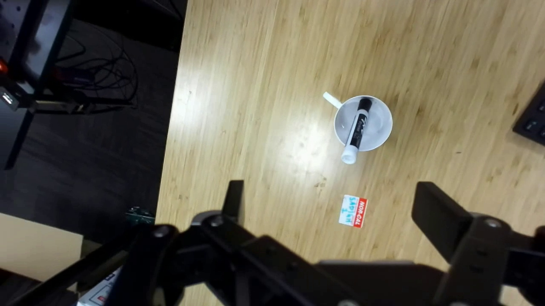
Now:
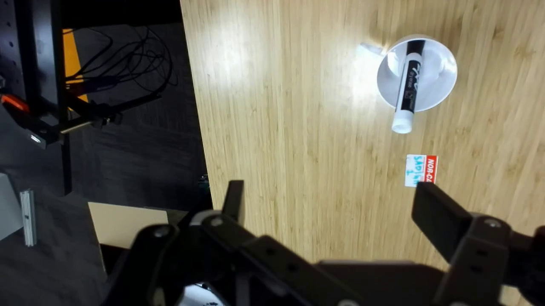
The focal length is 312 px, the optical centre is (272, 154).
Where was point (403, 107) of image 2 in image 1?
[351, 143]
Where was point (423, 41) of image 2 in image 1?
[371, 102]
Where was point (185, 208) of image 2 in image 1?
[100, 240]
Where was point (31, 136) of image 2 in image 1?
[4, 94]
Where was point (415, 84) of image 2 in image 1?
[362, 130]
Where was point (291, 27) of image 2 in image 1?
[273, 71]
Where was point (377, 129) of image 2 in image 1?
[325, 169]
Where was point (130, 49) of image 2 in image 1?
[96, 65]
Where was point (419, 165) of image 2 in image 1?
[352, 205]
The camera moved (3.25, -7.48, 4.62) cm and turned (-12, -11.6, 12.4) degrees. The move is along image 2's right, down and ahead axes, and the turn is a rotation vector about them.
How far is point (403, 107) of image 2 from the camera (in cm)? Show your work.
In image 1: (351, 143)
Lens distortion: small
Without the rotation = (351, 143) rotated by (12, 11.6, -12.4) degrees = (415, 47)
Shift in y = 47 − 107 = -60 px
Pixels from centre = 47 − 154 = -107 px
Depth = (focal length × move down − pixels from centre × move ahead) / shift = (312 × (-7.48) − (-107) × 4.62) / (-60) = (-2333.76 − (-494.34)) / (-60) = -1839.42 / (-60) = 30.7 cm
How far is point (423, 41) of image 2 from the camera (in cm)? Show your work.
In image 1: (371, 102)
Lens distortion: small
Without the rotation = (371, 102) rotated by (12, 11.6, -12.4) degrees = (432, -8)
Shift in y = -8 − 41 = -49 px
Pixels from centre = -8 − 154 = -162 px
Depth = (focal length × move down − pixels from centre × move ahead) / shift = (312 × (-7.48) − (-162) × 4.62) / (-49) = (-2333.76 − (-748.44)) / (-49) = -1585.32 / (-49) = 32.4 cm
